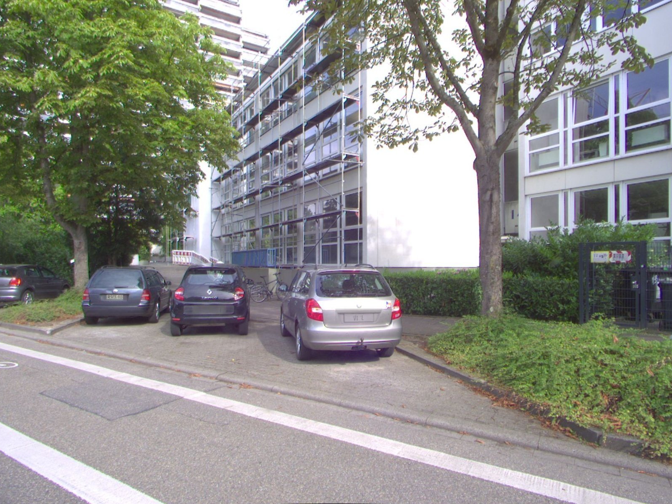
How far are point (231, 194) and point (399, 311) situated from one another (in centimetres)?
2526

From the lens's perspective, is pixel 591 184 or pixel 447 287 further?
pixel 591 184

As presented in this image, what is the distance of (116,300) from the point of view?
32.3ft

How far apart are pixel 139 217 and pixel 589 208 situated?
2223cm

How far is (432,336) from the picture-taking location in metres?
8.84

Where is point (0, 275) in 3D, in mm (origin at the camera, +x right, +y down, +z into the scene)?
(-11216, 747, 13624)

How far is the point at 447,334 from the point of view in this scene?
26.3 ft

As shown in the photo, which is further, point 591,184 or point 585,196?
point 585,196

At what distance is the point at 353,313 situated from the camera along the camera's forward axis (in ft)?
20.1

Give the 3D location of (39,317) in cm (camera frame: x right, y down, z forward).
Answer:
(-739, 156, 1014)

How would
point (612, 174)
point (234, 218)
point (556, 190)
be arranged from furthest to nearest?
point (234, 218)
point (556, 190)
point (612, 174)

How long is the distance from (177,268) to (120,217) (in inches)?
344

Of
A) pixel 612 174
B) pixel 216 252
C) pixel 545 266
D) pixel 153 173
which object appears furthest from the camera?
pixel 216 252

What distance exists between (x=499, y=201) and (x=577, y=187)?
11.2 meters

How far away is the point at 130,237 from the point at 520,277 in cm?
1763

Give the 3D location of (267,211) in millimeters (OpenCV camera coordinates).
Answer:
(-3954, -2222, 23705)

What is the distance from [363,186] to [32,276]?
40.2ft

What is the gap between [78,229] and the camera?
14012 mm

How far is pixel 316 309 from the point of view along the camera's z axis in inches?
241

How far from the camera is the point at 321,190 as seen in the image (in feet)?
60.1

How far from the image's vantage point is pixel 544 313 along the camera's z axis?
10085 mm

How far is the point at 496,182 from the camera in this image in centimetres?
681
